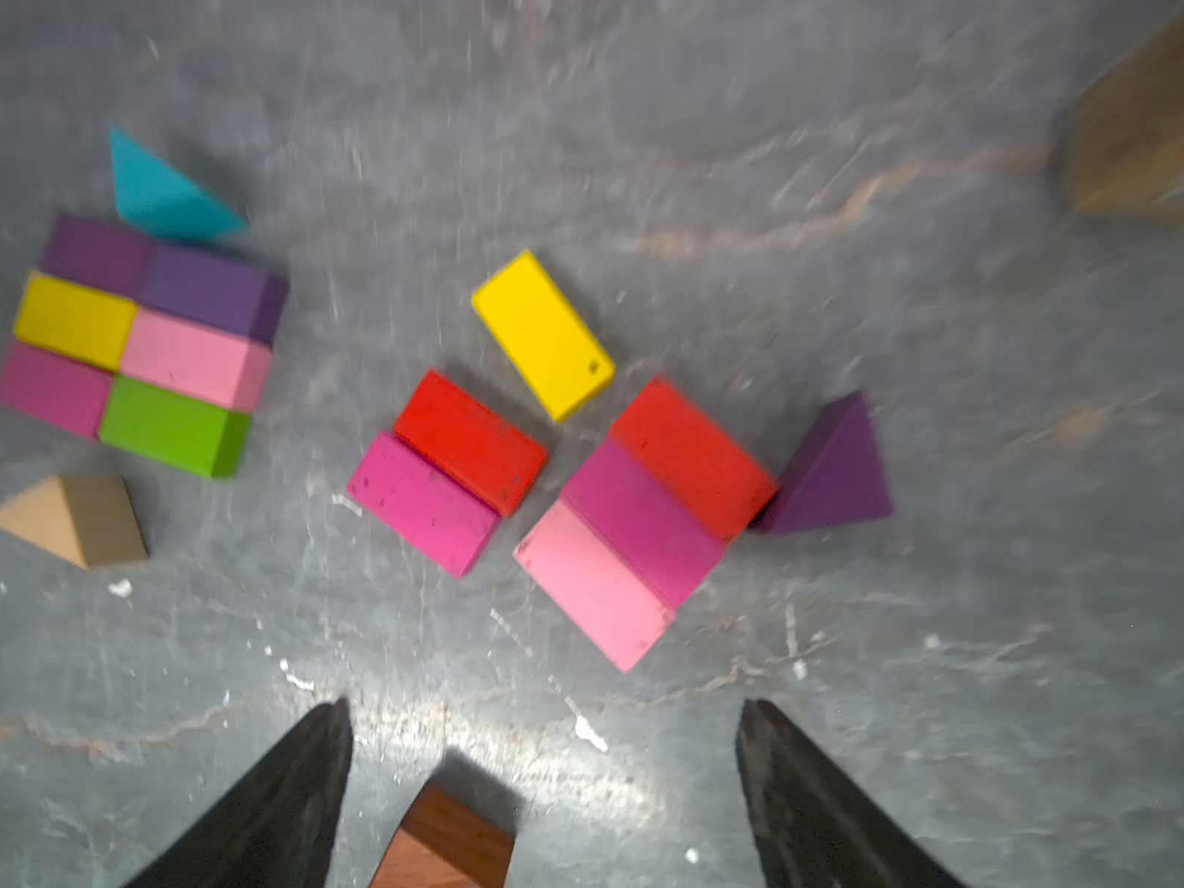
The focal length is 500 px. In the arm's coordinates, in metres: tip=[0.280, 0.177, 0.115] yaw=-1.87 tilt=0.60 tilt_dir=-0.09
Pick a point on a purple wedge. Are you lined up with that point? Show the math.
Purple wedge: pixel (830, 472)
Spot straight below the gripper: (584, 618)
Error right in the image ≈ 0.086 m
Error up in the image ≈ 0.051 m
Image right, in the arm's axes = (cos(yaw), sin(yaw)) = (cos(-1.87), sin(-1.87)) = (-0.295, -0.956)
Image up, in the arm's axes = (-sin(yaw), cos(yaw)) = (0.956, -0.295)
Move = error right · image right + error up · image up = 0.086 · (-0.295, -0.956) + 0.051 · (0.956, -0.295) = (0.023, -0.097) m
Goal = tip + move = (0.280, 0.177) + (0.023, -0.097) = (0.303, 0.080) m
Distance to move = √(0.023² + (-0.097)²) = 0.100 m
Lined up (within 0.02 m)? 0.100 ≥ 0.02, so no
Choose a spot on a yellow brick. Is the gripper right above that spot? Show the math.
Yellow brick: pixel (543, 334)
Spot straight below the gripper: (584, 618)
Error right in the image ≈ -0.015 m
Error up in the image ≈ 0.104 m
Image right, in the arm's axes = (cos(yaw), sin(yaw)) = (cos(-1.87), sin(-1.87)) = (-0.295, -0.956)
Image up, in the arm's axes = (-sin(yaw), cos(yaw)) = (0.956, -0.295)
Move = error right · image right + error up · image up = -0.015 · (-0.295, -0.956) + 0.104 · (0.956, -0.295) = (0.104, -0.016) m
Goal = tip + move = (0.280, 0.177) + (0.104, -0.016) = (0.384, 0.161) m
Distance to move = √(0.104² + (-0.016)²) = 0.105 m
Lined up (within 0.02 m)? 0.105 ≥ 0.02, so no
